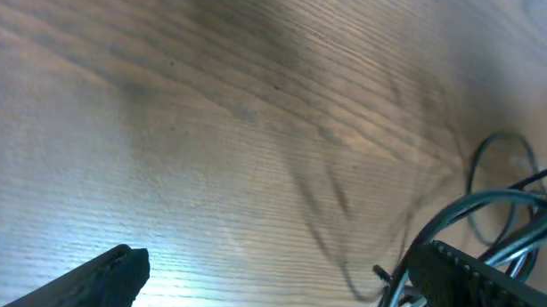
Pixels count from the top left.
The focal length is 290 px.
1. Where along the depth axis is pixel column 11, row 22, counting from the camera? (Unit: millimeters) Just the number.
175
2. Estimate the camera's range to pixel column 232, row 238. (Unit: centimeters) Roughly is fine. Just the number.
23
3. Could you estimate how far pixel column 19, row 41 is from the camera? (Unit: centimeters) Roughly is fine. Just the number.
18
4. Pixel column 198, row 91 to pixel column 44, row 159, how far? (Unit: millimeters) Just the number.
107
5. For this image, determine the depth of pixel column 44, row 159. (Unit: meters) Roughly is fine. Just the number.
0.18
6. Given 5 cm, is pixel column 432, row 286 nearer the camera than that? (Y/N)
N
